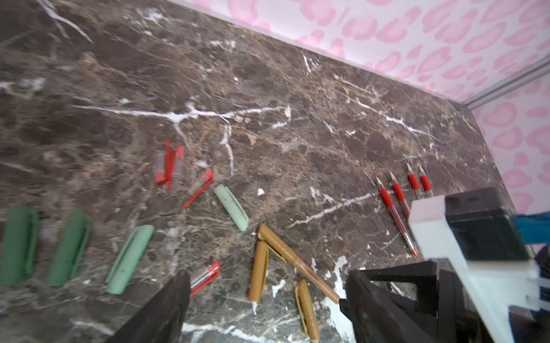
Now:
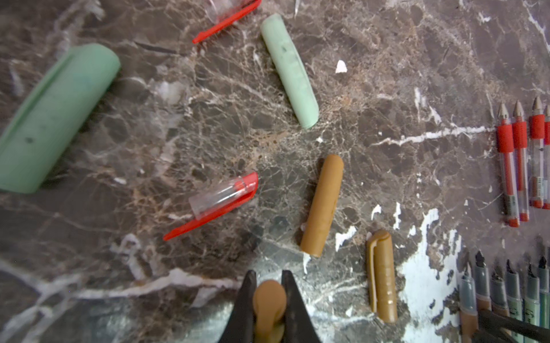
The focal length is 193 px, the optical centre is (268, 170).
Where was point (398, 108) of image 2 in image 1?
[301, 202]
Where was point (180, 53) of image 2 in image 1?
[178, 213]
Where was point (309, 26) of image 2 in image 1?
[239, 178]
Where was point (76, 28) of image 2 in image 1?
[136, 217]
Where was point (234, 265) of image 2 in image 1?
[211, 316]
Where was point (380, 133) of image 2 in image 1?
[291, 219]
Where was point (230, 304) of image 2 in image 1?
[212, 340]
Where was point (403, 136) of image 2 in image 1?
[308, 217]
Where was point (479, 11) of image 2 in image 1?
[345, 130]
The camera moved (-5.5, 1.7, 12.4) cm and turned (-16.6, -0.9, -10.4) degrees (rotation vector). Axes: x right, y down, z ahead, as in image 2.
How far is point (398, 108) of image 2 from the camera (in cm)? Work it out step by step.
Same point in image 1: (301, 202)
Lens distortion: small
Corrected for the turn = (301, 202) rotated by (16.6, 0.9, 10.4) degrees = (303, 152)
Disparity in x = 303 − 398 = -95 px
Pixels from centre = 303 − 268 = 35 px
Depth = (focal length × move right − pixels from centre × move ahead) / disparity = (193 × (-5.5) − 35 × 12.4) / (-95) = (-1061.5 − 434) / (-95) = -1495.5 / (-95) = 15.7 cm
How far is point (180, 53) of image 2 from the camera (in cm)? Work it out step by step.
Same point in image 1: (178, 213)
Lens distortion: small, but non-square pixels can throw off triangulation
Depth ≈ 9.5 cm
